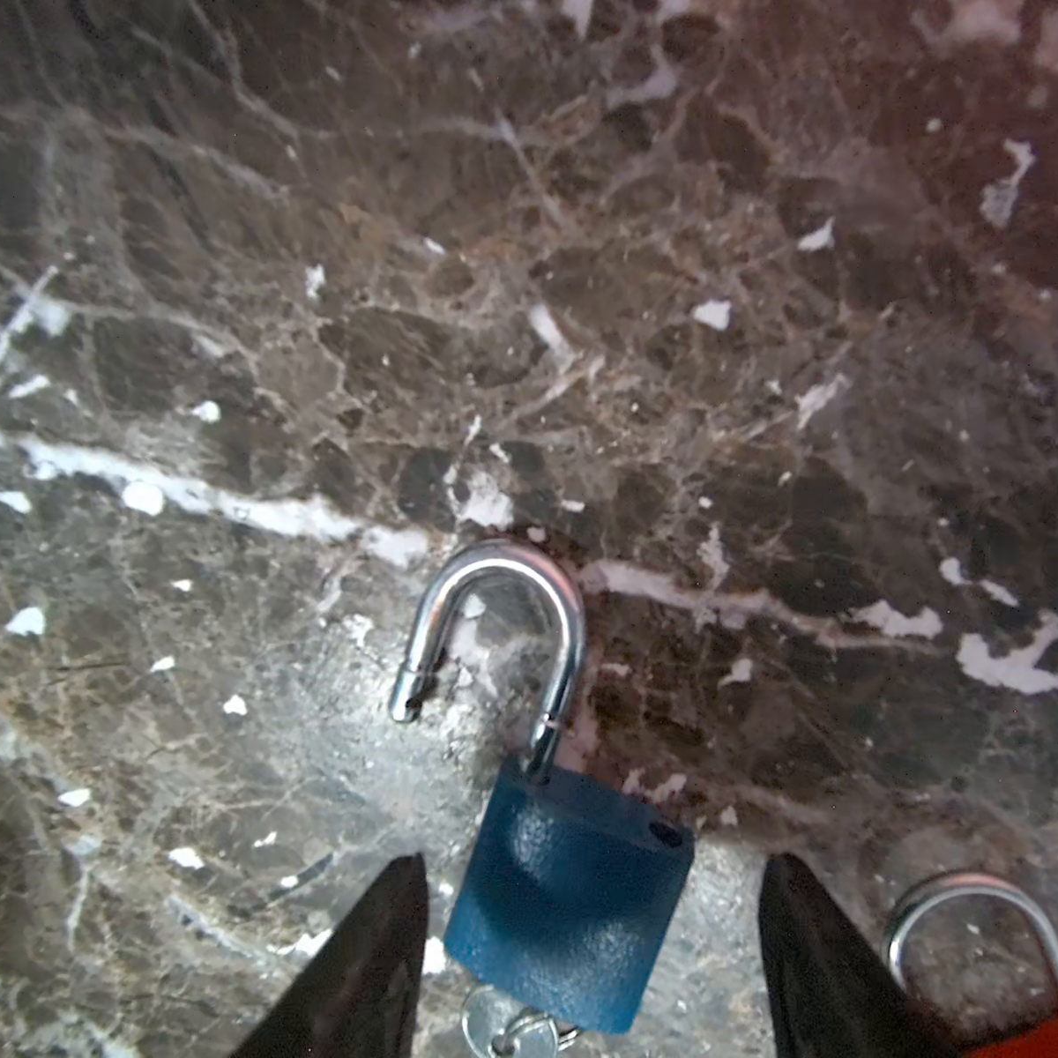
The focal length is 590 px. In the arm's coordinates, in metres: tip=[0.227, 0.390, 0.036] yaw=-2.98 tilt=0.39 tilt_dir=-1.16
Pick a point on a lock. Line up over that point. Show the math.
Lock: at (581, 861)
Spot straight below the gripper: (586, 863)
Gap right in the image: about 0.000 m
Gap up in the image: about 0.000 m
Image right, in the arm's axes = (cos(yaw), sin(yaw)) = (cos(-2.98), sin(-2.98)) = (-0.987, -0.161)
Image up, in the arm's axes = (-sin(yaw), cos(yaw)) = (0.161, -0.987)
Move = gap right * image right + gap up * image up = 0.000 * (-0.987, -0.161) + 0.000 * (0.161, -0.987) = (0.000, 0.000) m
Target = tip + move = (0.227, 0.390) + (0.000, 0.000) = (0.227, 0.390) m
Distance to move = sqrt(0.000^2 + 0.000^2) = 0.000 m
Lined up already (within 0.02 m)? 0.000 < 0.02, so yes
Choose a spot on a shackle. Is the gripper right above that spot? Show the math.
Shackle: at (487, 560)
Spot straight below the gripper: (586, 863)
Gap right in the image: about -0.019 m
Gap up in the image: about 0.047 m
Image right, in the arm's axes = (cos(yaw), sin(yaw)) = (cos(-2.98), sin(-2.98)) = (-0.987, -0.161)
Image up, in the arm's axes = (-sin(yaw), cos(yaw)) = (0.161, -0.987)
Move = gap right * image right + gap up * image up = -0.019 * (-0.987, -0.161) + 0.047 * (0.161, -0.987) = (0.026, -0.043) m
Target = tip + move = (0.227, 0.390) + (0.026, -0.043) = (0.253, 0.347) m
Distance to move = sqrt(0.026^2 + (-0.043)^2) = 0.050 m
Lined up (within 0.02 m)? 0.050 >= 0.02, so no
